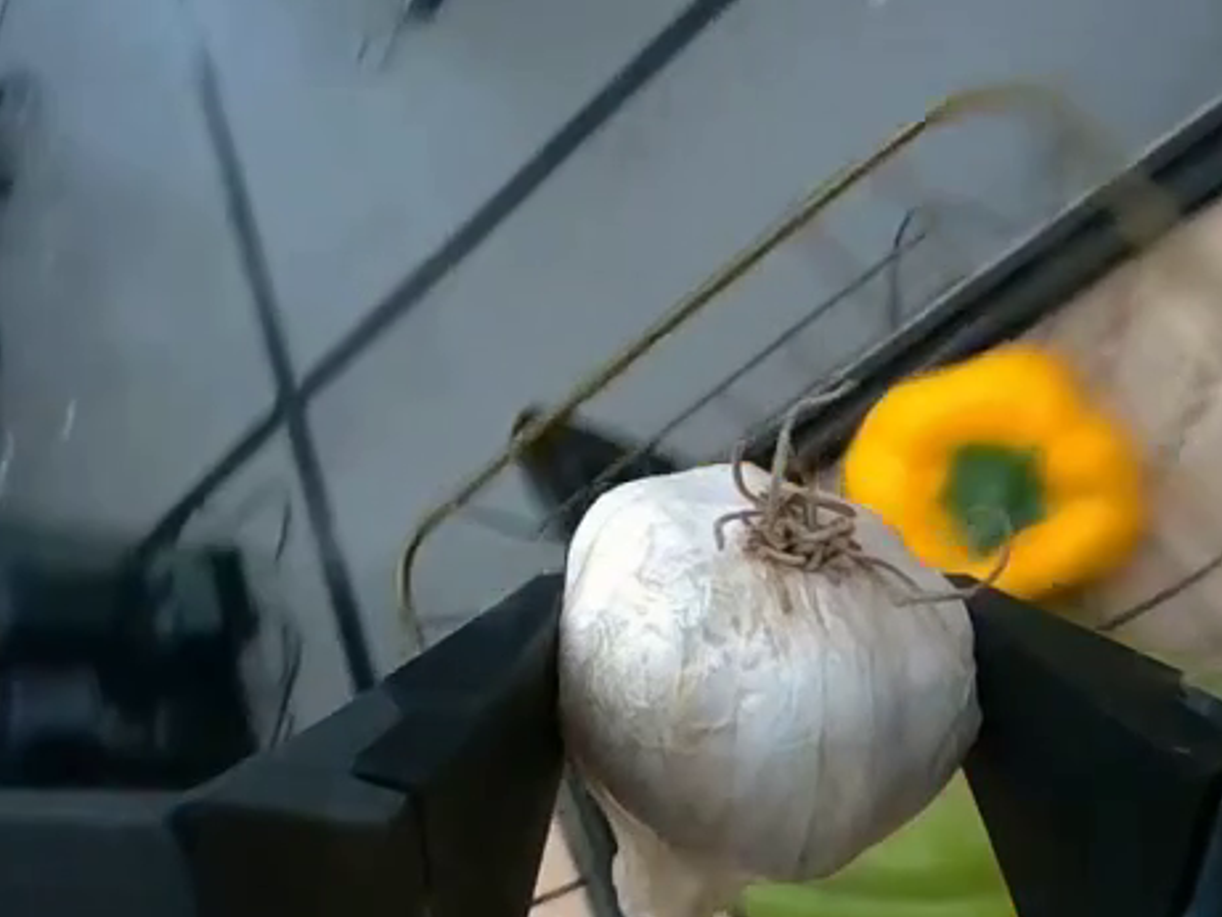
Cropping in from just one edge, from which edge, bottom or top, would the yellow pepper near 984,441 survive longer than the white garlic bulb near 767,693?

bottom

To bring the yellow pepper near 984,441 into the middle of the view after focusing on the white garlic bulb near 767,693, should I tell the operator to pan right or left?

right

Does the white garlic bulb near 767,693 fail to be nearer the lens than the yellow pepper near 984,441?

no

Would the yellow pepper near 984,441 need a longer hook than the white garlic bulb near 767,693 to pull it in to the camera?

yes

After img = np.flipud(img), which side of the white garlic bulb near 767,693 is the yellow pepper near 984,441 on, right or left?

right

